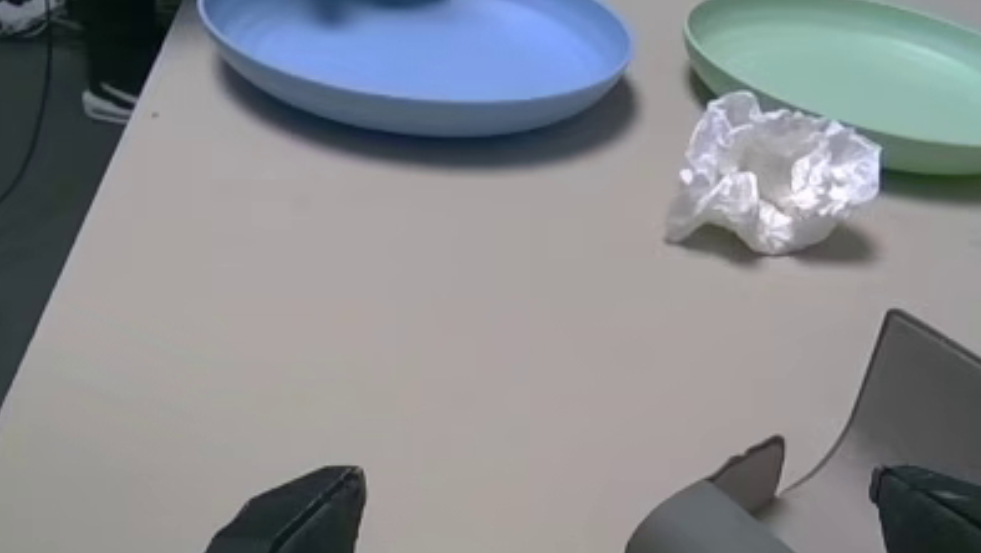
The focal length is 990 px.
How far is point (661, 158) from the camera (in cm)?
42.0
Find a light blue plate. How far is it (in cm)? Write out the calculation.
Location: (476, 51)
Opposite edges: (207, 25), (629, 60)
Apparent span = √((629 - 207)² + (60 - 25)²) = 423 px
Actual span ≈ 18.7 cm
Distance = focal length · actual span / apparent span = 990 · 18.7 / 423 = 43.8 cm
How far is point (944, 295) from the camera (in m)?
0.363
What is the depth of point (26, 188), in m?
1.848
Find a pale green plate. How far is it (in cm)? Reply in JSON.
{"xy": [942, 93], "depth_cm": 51.1}
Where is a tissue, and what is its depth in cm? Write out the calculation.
Location: (770, 175)
Opposite edges: (686, 159), (854, 207)
Apparent span = √((854 - 686)² + (207 - 159)²) = 175 px
Actual span ≈ 6.3 cm
Distance = focal length · actual span / apparent span = 990 · 6.3 / 175 = 35.6 cm
